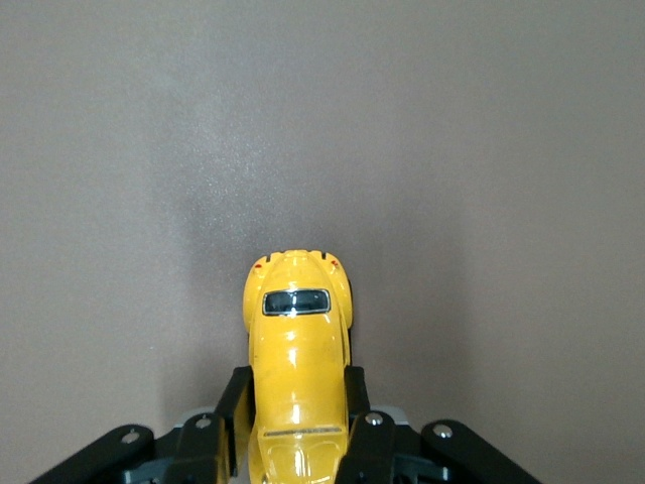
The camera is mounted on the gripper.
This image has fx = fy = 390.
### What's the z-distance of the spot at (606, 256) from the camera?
0.20m

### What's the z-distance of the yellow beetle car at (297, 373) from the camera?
0.15m

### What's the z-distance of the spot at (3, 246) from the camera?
0.17m

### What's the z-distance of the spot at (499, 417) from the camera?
0.19m

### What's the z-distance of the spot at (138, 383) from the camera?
0.18m

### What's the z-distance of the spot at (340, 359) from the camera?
0.16m

